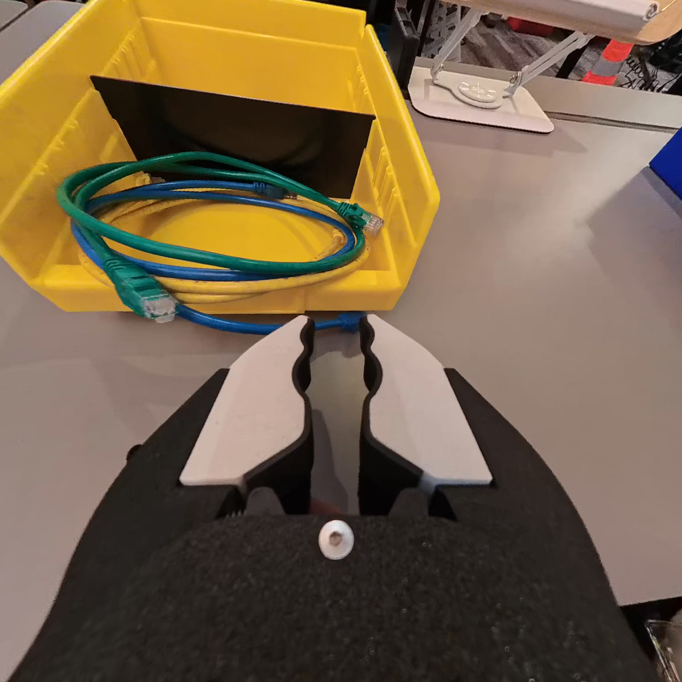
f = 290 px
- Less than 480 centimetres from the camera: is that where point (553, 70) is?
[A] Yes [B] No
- [A]
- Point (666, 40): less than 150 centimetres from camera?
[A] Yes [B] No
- [B]
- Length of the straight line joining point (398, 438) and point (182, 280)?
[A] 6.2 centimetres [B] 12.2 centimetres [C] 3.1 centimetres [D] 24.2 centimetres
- [B]
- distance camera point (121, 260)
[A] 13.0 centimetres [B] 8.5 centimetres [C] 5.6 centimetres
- [A]
